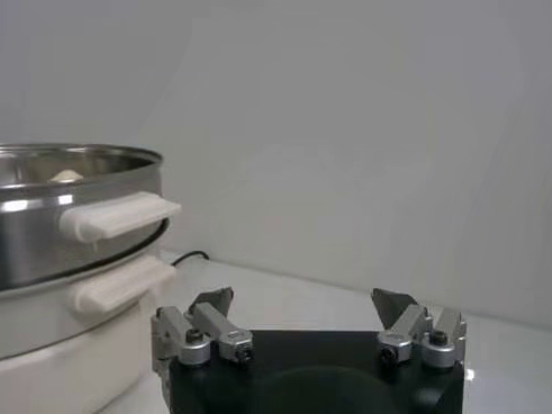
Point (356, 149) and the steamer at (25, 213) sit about 418 mm from each other.
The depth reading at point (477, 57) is 453 mm.
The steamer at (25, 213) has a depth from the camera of 257 mm.
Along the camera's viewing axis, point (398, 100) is 502 mm out.
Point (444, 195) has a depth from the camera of 506 mm.
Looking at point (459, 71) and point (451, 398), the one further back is point (459, 71).
